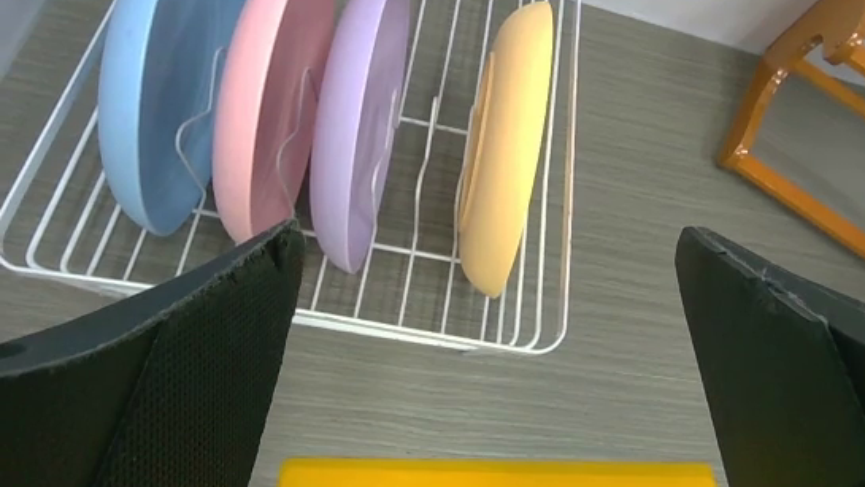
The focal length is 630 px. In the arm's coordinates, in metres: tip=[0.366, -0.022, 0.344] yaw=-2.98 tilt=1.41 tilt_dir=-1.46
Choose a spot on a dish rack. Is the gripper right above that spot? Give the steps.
Dish rack: pixel (427, 297)
Going straight down, the gripper lands at: (367, 415)
Gap right in the picture ≈ 0.036 m
Gap up in the picture ≈ 0.084 m
Picture right, in the arm's axes = (cos(yaw), sin(yaw)) = (cos(-2.98), sin(-2.98)) = (-0.987, -0.161)
Picture up, in the arm's axes = (-sin(yaw), cos(yaw)) = (0.161, -0.987)
Move = gap right × picture right + gap up × picture up = 0.036 × (-0.987, -0.161) + 0.084 × (0.161, -0.987) = (-0.022, -0.089) m
New position = tip + move = (0.366, -0.022) + (-0.022, -0.089) = (0.344, -0.111) m
Length of the move = √((-0.022)² + (-0.089)²) = 0.092 m
Lined up (within 0.02 m)? 0.092 ≥ 0.02, so no
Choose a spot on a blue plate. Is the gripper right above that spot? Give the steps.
Blue plate: pixel (167, 75)
Going straight down, the gripper lands at: (367, 415)
Gap right in the picture ≈ -0.143 m
Gap up in the picture ≈ 0.164 m
Picture right, in the arm's axes = (cos(yaw), sin(yaw)) = (cos(-2.98), sin(-2.98)) = (-0.987, -0.161)
Picture up, in the arm's axes = (-sin(yaw), cos(yaw)) = (0.161, -0.987)
Move = gap right × picture right + gap up × picture up = -0.143 × (-0.987, -0.161) + 0.164 × (0.161, -0.987) = (0.168, -0.139) m
New position = tip + move = (0.366, -0.022) + (0.168, -0.139) = (0.534, -0.161) m
Length of the move = √(0.168² + (-0.139)²) = 0.218 m
Lined up (within 0.02 m)? 0.218 ≥ 0.02, so no
